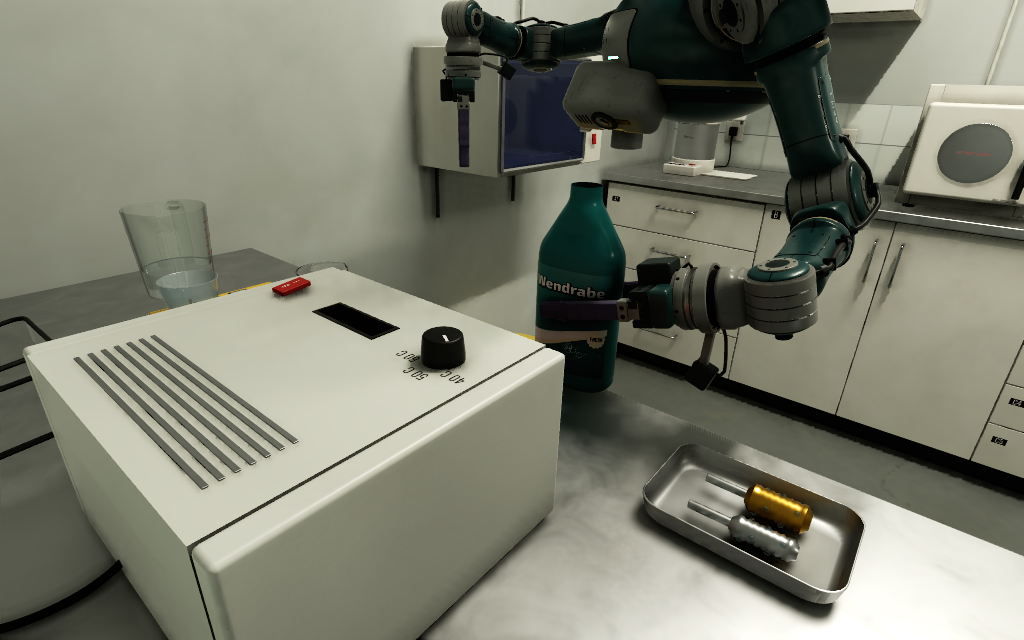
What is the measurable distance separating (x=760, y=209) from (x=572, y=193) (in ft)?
5.45

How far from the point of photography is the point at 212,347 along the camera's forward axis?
39.8cm

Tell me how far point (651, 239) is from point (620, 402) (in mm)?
1759

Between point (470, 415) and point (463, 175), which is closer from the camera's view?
point (470, 415)

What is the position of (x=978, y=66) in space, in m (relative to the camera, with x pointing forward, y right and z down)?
(1.933, 1.667, -0.906)

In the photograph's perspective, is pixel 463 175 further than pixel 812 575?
Yes

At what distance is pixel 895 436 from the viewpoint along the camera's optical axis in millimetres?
1977

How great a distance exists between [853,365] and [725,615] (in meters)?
1.88

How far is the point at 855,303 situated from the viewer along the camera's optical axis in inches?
73.59

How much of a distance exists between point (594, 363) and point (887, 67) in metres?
2.26

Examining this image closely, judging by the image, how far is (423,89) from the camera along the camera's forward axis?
1432 mm

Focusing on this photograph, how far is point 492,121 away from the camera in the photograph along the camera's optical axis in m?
1.32

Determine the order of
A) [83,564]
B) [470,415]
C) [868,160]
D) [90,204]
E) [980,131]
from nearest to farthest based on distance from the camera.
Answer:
[470,415], [83,564], [90,204], [980,131], [868,160]

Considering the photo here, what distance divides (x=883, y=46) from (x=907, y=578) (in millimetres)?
2365

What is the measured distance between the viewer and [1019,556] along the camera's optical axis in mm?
443

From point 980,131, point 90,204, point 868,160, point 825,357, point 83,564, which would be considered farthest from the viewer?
point 868,160

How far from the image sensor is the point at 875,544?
451mm

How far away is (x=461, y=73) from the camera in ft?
3.08

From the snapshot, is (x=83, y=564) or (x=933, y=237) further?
(x=933, y=237)

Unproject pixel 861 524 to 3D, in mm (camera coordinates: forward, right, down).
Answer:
(444, 287, 168)

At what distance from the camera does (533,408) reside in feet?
1.27

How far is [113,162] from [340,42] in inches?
21.94

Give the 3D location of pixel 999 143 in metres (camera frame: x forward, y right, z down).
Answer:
(1.550, 1.397, -0.506)
